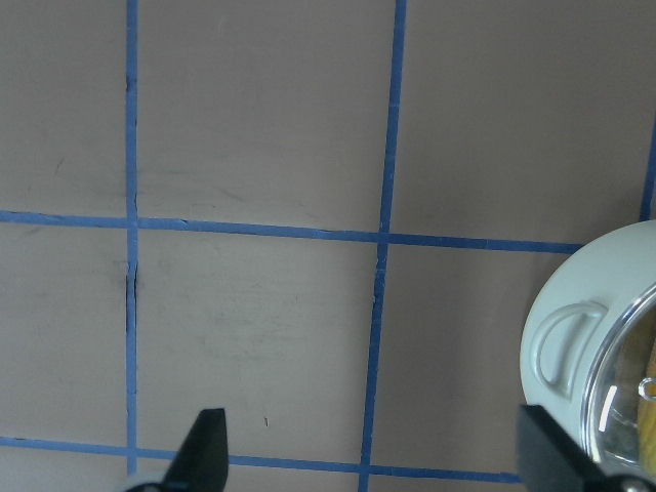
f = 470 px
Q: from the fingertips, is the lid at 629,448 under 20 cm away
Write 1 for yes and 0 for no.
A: 0
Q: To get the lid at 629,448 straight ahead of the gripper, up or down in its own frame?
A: down
